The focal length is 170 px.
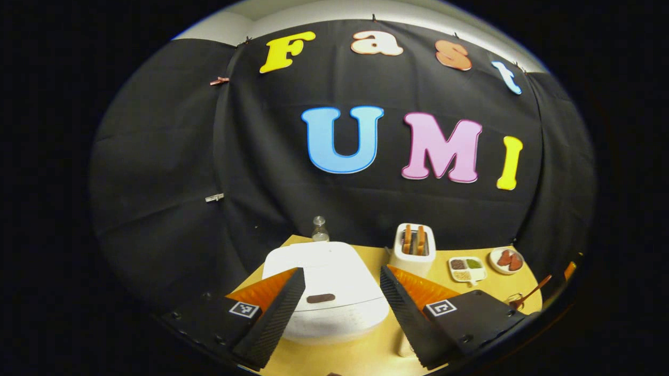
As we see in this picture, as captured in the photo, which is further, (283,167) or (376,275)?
(283,167)

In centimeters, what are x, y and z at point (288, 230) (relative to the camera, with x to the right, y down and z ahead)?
(-23.6, 24.4, 81.7)

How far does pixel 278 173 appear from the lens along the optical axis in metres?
0.743

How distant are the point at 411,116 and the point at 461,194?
43.1cm

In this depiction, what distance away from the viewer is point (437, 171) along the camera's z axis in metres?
0.601

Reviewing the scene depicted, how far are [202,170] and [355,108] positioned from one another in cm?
79.9

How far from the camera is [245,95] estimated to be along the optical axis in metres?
0.672

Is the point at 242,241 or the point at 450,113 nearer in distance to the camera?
the point at 450,113

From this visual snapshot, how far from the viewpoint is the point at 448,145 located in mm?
563

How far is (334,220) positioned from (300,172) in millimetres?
285

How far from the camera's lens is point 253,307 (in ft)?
0.214

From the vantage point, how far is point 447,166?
1.918 ft

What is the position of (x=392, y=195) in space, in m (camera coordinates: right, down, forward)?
(0.235, 0.034, 0.669)

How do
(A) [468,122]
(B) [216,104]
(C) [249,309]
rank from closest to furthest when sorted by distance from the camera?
(C) [249,309] < (A) [468,122] < (B) [216,104]

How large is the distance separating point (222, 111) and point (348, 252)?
3.180 feet

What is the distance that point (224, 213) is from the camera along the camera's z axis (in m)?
0.794

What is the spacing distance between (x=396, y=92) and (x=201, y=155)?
0.963m

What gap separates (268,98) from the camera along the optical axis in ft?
2.214

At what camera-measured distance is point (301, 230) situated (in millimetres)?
794

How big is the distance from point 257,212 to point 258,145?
0.385m

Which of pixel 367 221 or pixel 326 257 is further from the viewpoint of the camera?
pixel 367 221

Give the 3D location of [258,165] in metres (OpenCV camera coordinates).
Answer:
(-0.362, -0.126, 0.754)

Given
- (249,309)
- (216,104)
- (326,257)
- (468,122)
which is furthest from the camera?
(216,104)
